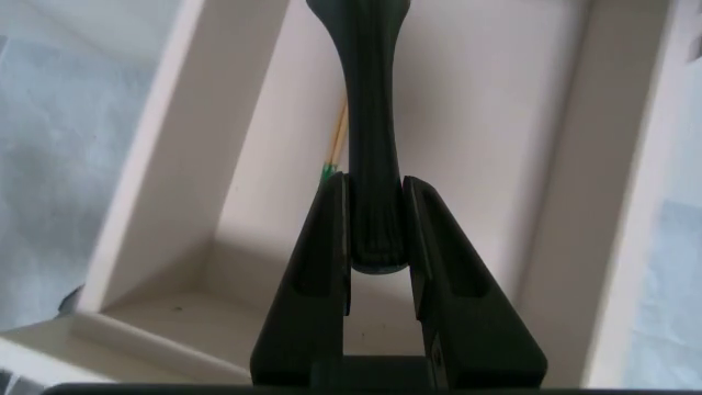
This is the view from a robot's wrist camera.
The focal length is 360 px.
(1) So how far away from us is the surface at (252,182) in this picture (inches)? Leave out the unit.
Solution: 15.7
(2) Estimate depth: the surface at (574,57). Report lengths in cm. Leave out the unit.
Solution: 36.2
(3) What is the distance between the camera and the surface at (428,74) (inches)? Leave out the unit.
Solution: 15.6
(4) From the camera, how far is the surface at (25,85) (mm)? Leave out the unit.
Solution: 908
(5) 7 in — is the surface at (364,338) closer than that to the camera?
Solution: nope
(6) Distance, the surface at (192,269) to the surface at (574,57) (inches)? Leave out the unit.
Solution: 17.4
